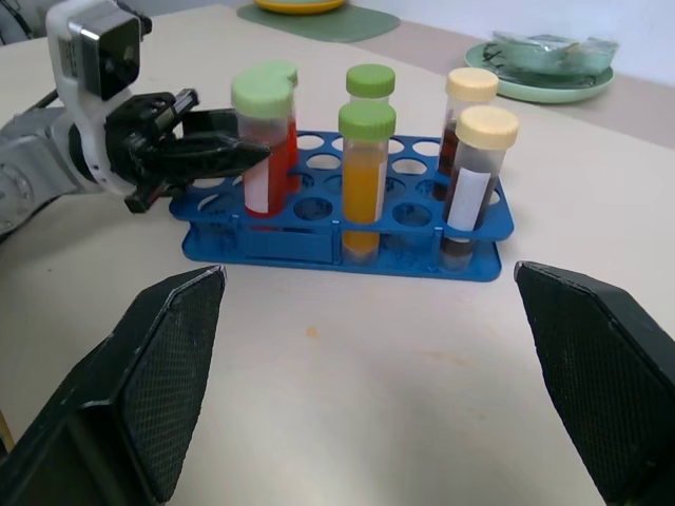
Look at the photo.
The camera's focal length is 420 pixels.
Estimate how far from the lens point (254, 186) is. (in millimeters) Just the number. 284
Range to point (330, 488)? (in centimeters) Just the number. 20.1
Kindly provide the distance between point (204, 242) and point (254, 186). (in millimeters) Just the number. 71
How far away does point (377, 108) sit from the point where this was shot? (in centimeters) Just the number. 25.3
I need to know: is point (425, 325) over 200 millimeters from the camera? yes
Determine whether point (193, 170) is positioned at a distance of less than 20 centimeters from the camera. no
